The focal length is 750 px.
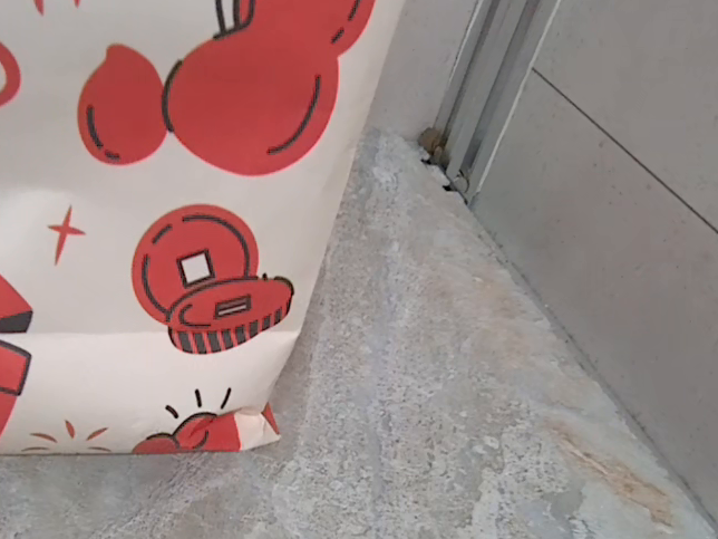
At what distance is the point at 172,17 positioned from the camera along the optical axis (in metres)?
0.16

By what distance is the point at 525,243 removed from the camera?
1.479ft

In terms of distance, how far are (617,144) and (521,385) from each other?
138 mm

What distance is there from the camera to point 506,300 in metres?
0.39

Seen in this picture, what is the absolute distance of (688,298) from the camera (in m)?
0.36

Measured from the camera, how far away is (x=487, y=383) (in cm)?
32.1

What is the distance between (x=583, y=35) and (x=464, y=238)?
0.355 ft

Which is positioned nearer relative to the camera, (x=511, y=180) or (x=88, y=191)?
(x=88, y=191)

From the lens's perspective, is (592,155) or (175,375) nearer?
(175,375)

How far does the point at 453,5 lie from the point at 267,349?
12.86 inches

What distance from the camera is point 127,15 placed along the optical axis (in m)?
0.16

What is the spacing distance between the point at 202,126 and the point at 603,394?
23.5 centimetres

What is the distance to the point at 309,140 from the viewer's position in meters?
0.19

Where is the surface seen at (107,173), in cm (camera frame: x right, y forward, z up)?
(-5.9, 17.3, 1.9)

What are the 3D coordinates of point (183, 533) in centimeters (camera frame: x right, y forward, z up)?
(-5.3, 20.9, -7.4)

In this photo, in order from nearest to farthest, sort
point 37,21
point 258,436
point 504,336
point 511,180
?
point 37,21 → point 258,436 → point 504,336 → point 511,180

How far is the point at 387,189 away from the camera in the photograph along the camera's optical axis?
44.0cm

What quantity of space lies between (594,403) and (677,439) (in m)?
0.05

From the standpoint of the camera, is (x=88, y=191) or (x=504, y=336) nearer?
(x=88, y=191)

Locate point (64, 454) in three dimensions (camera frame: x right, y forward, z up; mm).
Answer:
(-92, 217, -53)

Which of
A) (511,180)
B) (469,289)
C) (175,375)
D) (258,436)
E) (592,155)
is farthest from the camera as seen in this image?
(511,180)

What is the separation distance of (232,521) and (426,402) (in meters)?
0.10

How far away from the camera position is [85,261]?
0.18m
